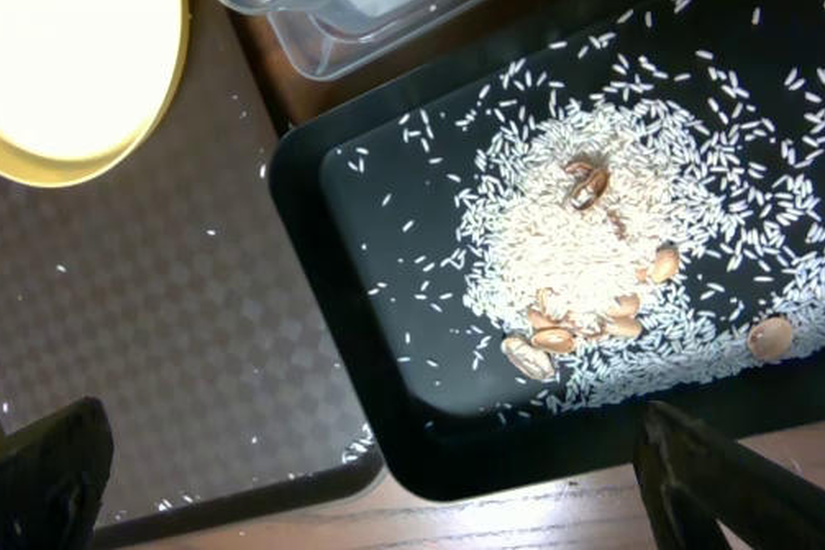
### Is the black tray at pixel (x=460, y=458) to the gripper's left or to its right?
right

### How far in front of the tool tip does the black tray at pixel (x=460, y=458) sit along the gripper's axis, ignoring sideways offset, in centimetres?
13.4

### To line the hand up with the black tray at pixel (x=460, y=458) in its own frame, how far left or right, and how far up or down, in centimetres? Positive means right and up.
[4.8, -14.0]

